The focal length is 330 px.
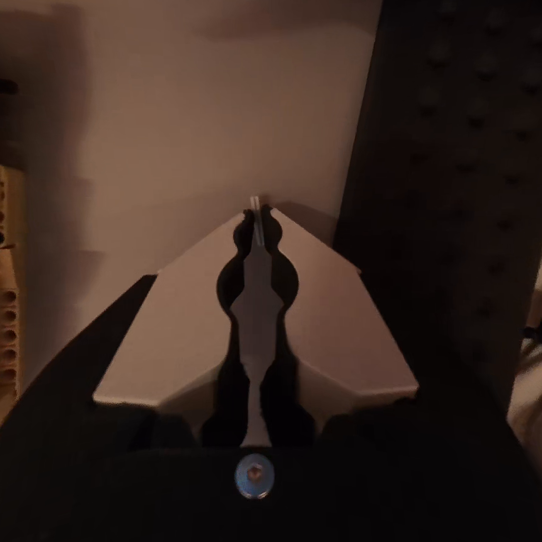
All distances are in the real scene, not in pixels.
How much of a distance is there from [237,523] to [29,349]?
13.9 centimetres

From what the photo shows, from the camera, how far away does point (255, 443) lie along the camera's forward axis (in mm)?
175

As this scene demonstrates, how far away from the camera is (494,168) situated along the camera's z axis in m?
0.155

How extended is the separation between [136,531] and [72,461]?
0.059 feet

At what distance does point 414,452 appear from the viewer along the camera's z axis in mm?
59

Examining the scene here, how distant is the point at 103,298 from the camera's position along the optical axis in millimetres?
149

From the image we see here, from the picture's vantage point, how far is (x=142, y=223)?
0.483 ft

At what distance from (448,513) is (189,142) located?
0.147 m

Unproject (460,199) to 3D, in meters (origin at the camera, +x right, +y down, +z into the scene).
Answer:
(0.088, -0.034, 0.155)

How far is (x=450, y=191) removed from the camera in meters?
0.154

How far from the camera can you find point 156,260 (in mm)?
151

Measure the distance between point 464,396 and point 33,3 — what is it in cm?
19.7

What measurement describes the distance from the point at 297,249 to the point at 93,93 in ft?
0.368

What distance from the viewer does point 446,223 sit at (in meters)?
0.156

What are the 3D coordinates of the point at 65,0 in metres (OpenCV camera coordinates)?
(-0.085, -0.112, 0.127)

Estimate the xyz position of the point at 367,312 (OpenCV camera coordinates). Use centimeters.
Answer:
(2.4, 1.0, 8.5)

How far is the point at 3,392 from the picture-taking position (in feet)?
0.432
